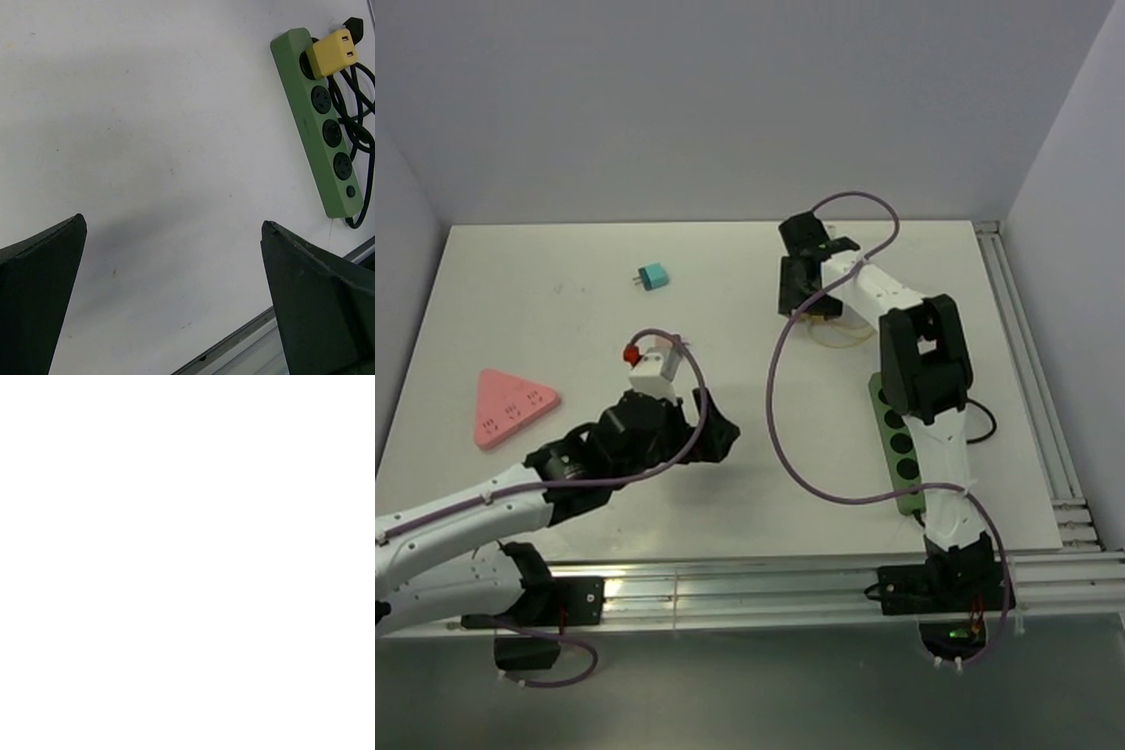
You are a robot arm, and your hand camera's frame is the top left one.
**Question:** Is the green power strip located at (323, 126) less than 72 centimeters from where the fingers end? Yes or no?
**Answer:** Yes

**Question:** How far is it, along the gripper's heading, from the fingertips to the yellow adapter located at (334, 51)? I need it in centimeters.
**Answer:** 25.9 centimeters more.

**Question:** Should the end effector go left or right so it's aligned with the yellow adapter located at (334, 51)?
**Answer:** I'm going with right.

